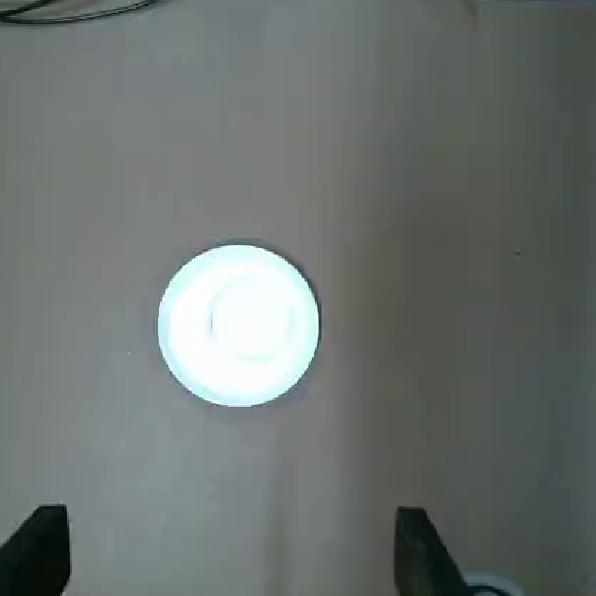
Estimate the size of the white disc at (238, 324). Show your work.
Real span ≈ 18.5 cm
Edge pixels: (238, 245), (238, 406)
Apparent span = 406 - 245 = 161 px
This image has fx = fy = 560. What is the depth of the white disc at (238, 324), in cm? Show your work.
Distance from the camera = focal length · real span / apparent span = 560 · 18.5 / 161 = 64.3 cm
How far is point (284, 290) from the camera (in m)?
0.64
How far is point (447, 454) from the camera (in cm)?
65.3
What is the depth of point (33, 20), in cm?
65.4
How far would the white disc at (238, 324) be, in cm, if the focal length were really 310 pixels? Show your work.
Distance from the camera = focal length · real span / apparent span = 310 · 18.5 / 161 = 35.6 cm
